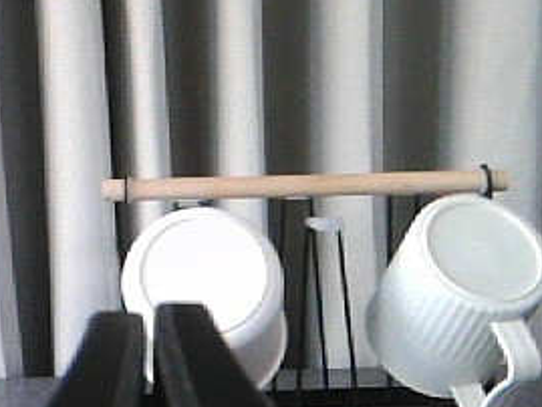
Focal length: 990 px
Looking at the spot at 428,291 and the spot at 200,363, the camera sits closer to the spot at 200,363.
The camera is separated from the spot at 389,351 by 59 centimetres.
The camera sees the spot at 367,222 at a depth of 75 centimetres.
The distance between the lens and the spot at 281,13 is 73 centimetres.
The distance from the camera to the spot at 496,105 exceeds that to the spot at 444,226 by 18 centimetres.
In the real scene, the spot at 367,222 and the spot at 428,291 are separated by 22 centimetres, point to point.
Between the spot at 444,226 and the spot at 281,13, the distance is 25 centimetres.
